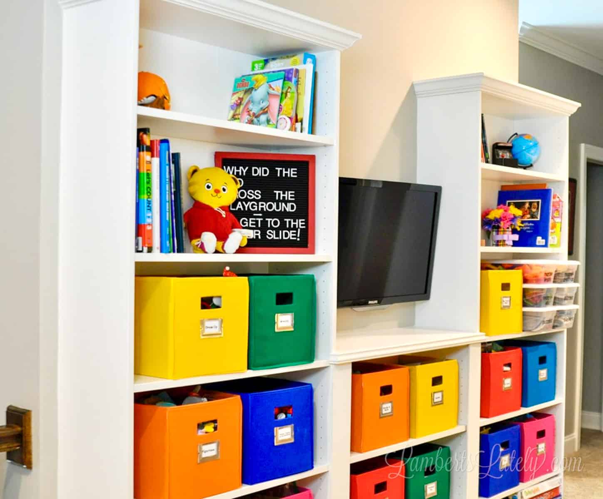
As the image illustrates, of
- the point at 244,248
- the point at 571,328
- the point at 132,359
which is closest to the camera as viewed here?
the point at 132,359

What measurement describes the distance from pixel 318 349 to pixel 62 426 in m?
0.85

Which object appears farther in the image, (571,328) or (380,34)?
(571,328)

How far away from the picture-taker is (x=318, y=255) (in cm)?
240

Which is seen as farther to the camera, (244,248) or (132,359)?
(244,248)

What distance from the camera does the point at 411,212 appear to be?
311 cm

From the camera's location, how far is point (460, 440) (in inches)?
121

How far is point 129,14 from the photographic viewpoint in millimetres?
1898

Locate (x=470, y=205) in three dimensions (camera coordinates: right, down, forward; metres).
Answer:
(0.72, -0.19, 3.16)

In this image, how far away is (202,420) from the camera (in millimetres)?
2041

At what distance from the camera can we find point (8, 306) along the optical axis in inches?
80.9

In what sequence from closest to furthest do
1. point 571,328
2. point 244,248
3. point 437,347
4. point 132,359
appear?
point 132,359
point 244,248
point 437,347
point 571,328

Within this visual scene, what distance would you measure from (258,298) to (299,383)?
1.35 feet

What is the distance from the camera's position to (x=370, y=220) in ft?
9.68

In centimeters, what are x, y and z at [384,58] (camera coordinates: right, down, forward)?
(36, -82, 315)

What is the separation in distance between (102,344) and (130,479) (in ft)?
1.16

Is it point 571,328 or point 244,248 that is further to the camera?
point 571,328

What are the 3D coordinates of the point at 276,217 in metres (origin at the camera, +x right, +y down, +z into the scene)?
(-0.08, -0.11, 2.44)

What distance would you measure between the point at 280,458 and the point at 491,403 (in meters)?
1.28

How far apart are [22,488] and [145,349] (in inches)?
20.4

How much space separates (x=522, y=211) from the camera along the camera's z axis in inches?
141

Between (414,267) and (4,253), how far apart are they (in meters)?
1.72

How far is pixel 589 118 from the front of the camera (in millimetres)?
5504
